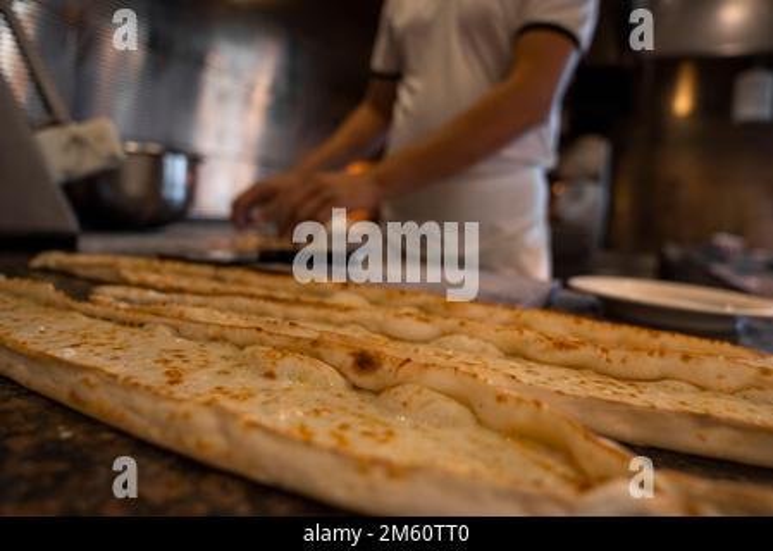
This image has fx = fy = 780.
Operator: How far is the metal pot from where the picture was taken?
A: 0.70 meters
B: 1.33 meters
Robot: B: 1.33 meters
